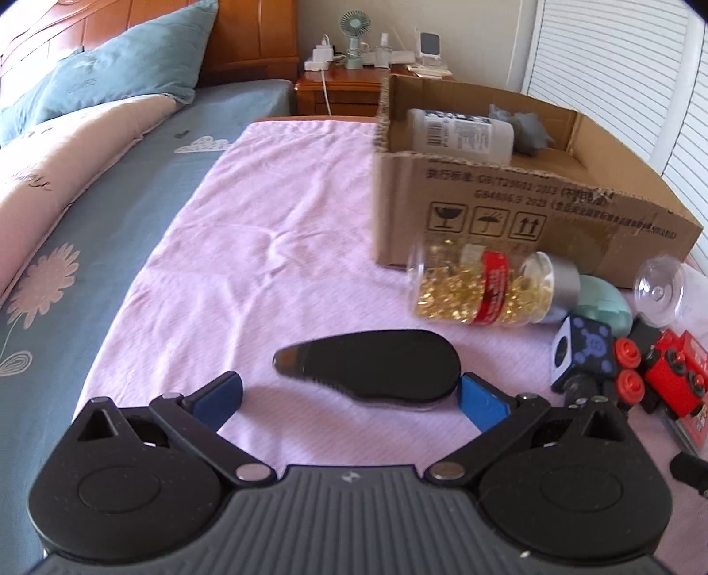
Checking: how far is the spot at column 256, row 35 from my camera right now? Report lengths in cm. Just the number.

74.1

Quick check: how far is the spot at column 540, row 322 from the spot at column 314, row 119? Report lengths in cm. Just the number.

35.0

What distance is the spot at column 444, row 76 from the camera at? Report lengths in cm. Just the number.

82.3

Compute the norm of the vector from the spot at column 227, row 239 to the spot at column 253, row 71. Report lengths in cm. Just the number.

92.1

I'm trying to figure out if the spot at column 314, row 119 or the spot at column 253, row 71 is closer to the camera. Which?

spot at column 314, row 119

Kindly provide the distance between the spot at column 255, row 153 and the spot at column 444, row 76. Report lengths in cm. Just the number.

83.9

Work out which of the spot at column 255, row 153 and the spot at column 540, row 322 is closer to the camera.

spot at column 540, row 322

